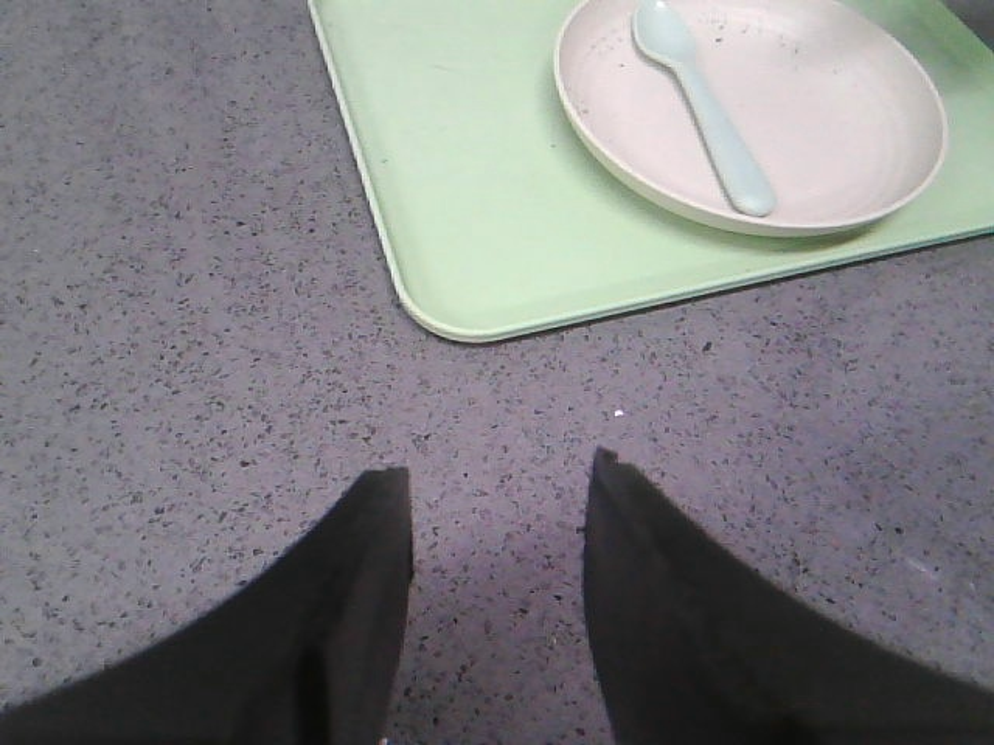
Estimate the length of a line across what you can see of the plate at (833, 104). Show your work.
Physical size ≈ 19.1 cm
Opposite edges: (569, 117), (945, 117)
Size in the image = 945 - 569 = 376 px
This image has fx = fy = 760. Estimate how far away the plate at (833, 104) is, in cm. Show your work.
Distance from the camera = focal length · physical size / size in the image = 760 · 19.1 / 376 = 38.6 cm
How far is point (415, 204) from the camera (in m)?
0.359
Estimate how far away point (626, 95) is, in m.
0.410
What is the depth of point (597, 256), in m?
0.349
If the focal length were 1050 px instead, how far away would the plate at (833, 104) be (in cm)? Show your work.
Distance from the camera = focal length · physical size / size in the image = 1050 · 19.1 / 376 = 53.3 cm
